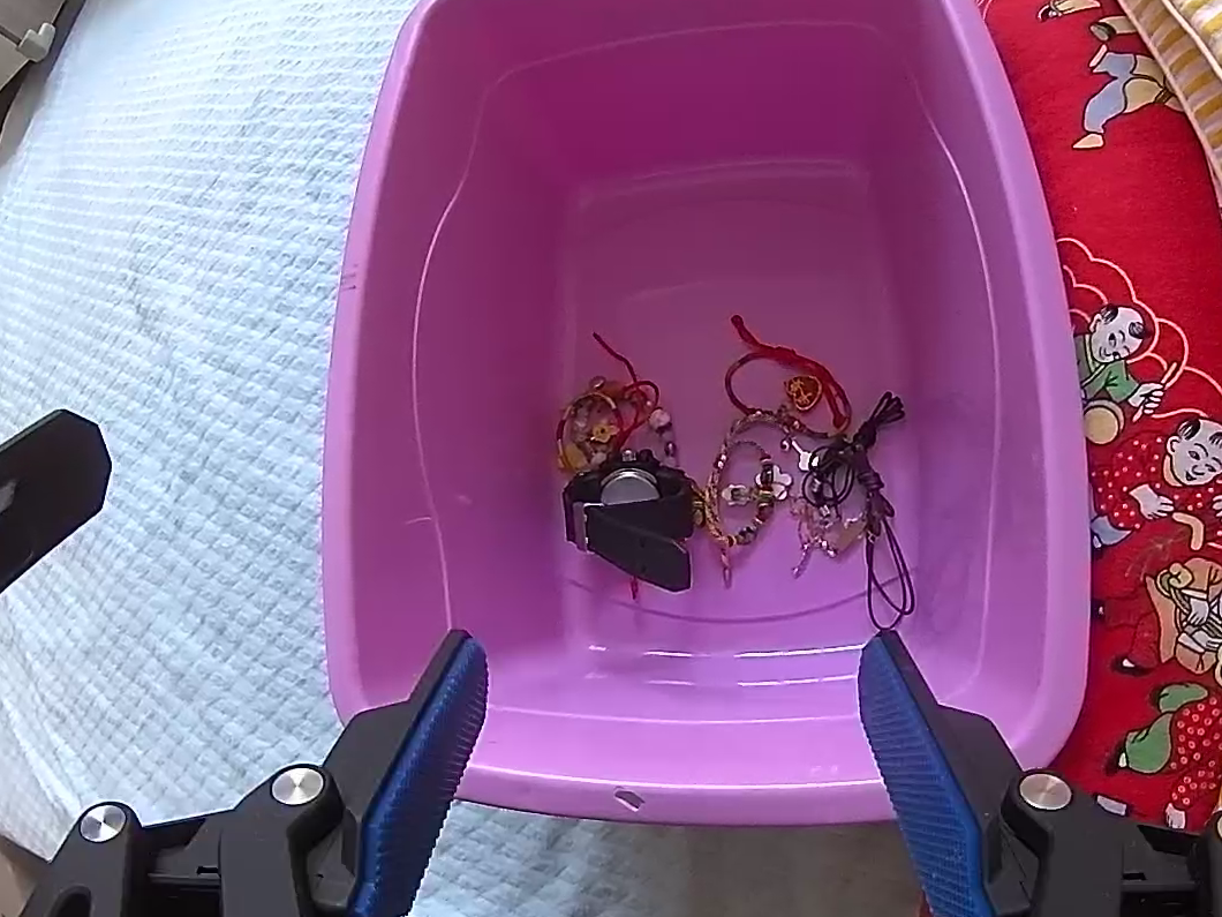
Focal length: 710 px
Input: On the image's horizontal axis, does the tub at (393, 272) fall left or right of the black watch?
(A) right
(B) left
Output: (B)
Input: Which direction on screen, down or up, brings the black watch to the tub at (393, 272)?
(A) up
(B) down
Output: (A)
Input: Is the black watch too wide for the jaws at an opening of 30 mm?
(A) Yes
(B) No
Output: (A)
